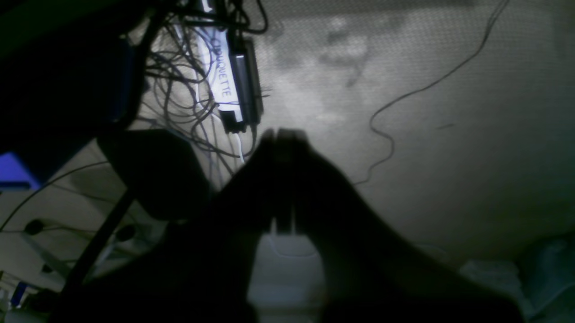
Operator: What distance is the point seen at column 224, row 80 from the camera at?
Robot: 630 millimeters
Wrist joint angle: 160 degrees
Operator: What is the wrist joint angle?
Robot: The wrist joint angle is 160 degrees.
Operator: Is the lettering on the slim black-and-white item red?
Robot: No, it's black.
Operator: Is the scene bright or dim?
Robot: Quite dim.
Operator: Which object, point column 442, row 146 or point column 549, row 35, has more distance to the camera?
Robot: point column 442, row 146
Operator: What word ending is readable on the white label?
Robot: QUETTE
